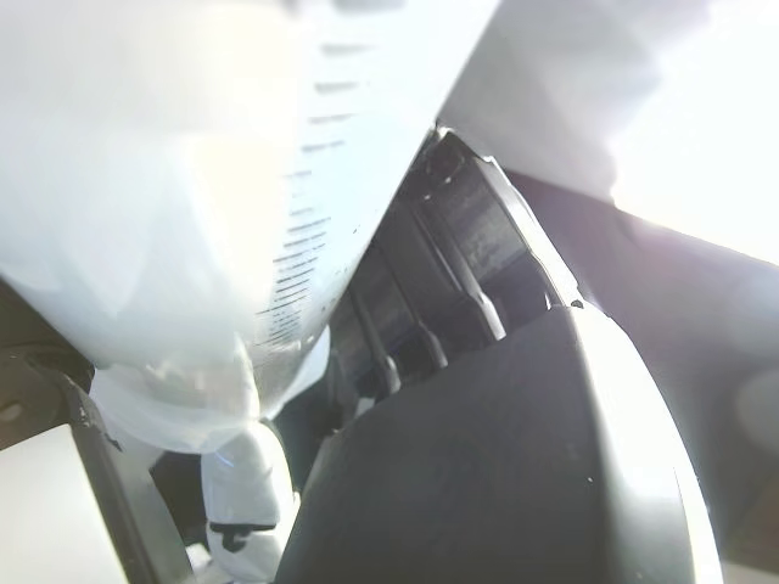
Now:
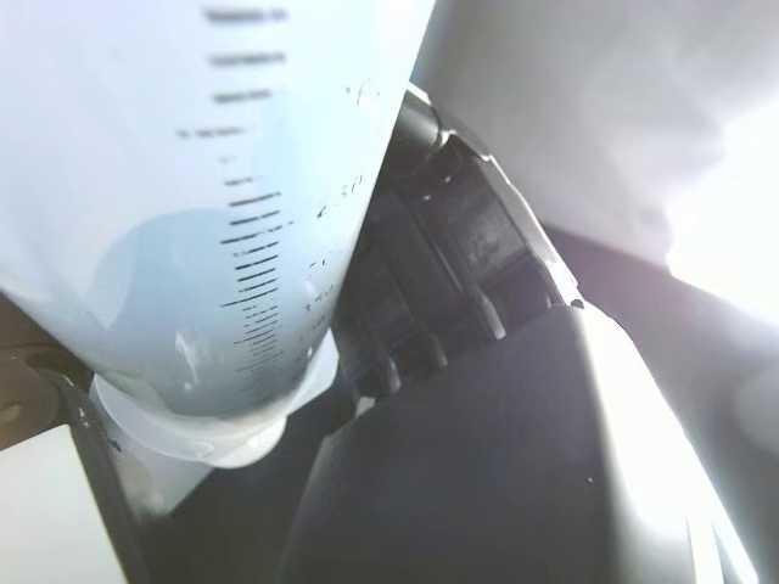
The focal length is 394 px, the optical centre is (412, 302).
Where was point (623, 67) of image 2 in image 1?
out of view
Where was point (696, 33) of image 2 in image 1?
out of view
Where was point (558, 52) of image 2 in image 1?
out of view
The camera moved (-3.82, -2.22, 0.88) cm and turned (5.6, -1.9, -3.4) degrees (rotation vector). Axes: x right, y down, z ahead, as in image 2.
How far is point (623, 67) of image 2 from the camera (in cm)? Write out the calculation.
In image 1: out of view, so can't triangulate
Estimated depth ≈ 29.8 cm
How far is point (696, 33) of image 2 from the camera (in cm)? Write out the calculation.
In image 1: out of view, so can't triangulate
Estimated depth ≈ 26.5 cm
